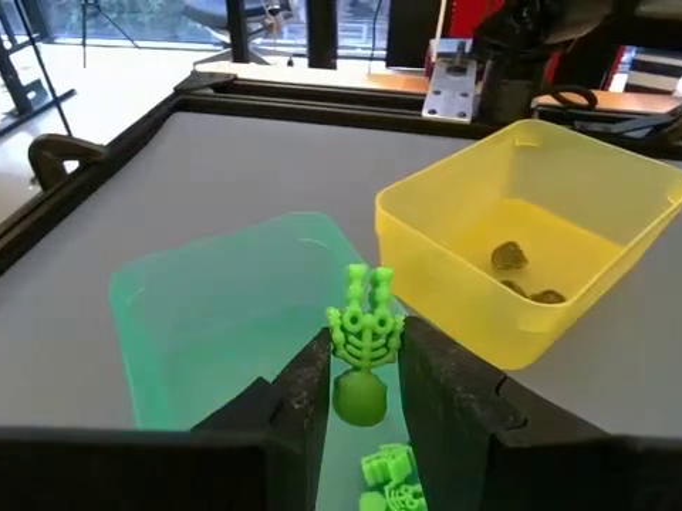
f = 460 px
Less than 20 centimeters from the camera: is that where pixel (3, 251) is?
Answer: no
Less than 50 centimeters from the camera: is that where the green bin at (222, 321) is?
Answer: yes
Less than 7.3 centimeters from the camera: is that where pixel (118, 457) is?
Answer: yes
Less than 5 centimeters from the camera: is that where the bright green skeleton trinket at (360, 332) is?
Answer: no
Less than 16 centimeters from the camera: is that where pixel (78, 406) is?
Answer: no
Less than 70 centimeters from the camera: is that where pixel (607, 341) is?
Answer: yes
